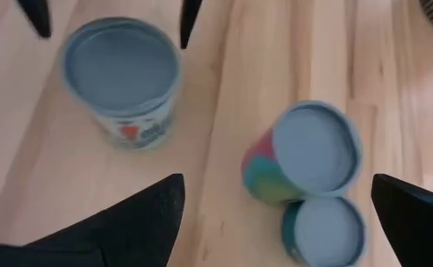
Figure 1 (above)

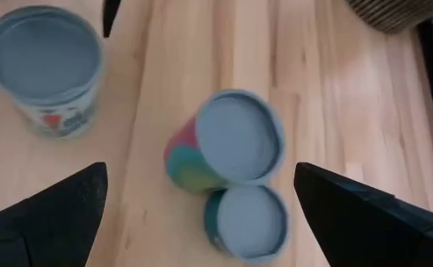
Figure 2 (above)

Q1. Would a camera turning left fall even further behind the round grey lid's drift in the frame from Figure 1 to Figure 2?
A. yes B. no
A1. B

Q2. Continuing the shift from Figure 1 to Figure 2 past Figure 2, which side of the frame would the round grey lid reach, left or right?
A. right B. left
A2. B

